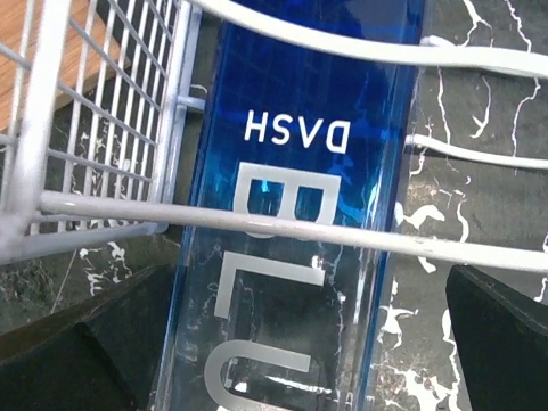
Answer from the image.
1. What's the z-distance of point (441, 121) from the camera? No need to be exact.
8in
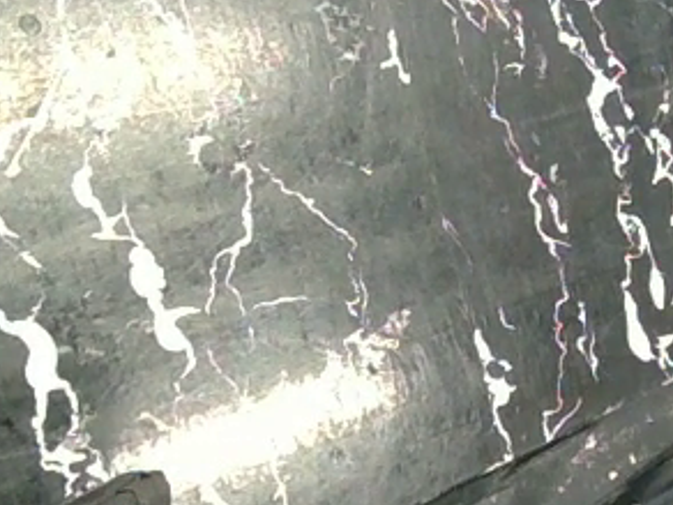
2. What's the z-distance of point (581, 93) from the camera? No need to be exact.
14in
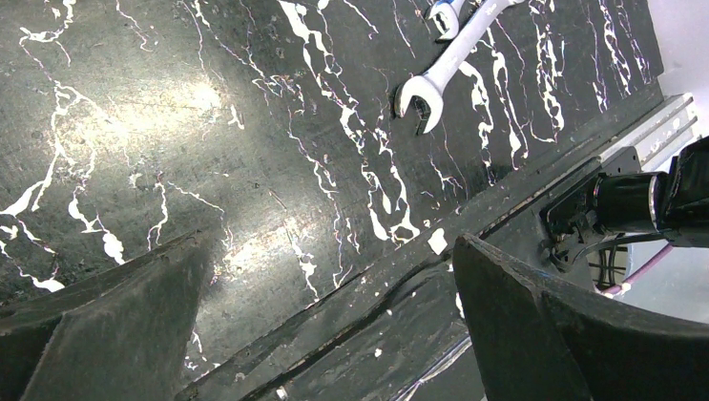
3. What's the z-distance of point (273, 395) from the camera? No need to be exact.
10in
